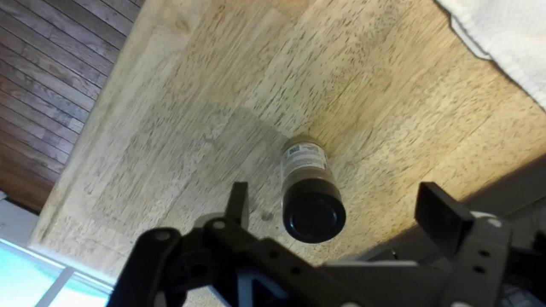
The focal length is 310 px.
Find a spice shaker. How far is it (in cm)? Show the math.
Pixel: (313, 189)
Edge pixels: (282, 192), (338, 190)
Apparent size = √((338 − 282)² + (192 − 190)²) = 56 px
True size ≈ 4.1 cm
Depth = focal length × true size / apparent size = 310 × 4.1 / 56 = 22.7 cm
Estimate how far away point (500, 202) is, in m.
0.30
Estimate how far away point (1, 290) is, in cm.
117.9
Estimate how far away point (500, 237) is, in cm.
10.6
